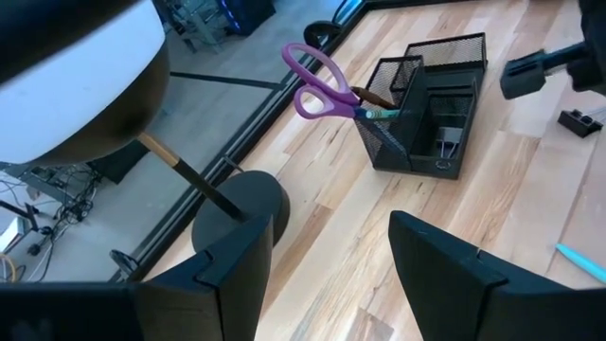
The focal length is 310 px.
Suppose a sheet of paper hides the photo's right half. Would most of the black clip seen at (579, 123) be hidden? Yes
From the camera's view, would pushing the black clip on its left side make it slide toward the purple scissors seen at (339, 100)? No
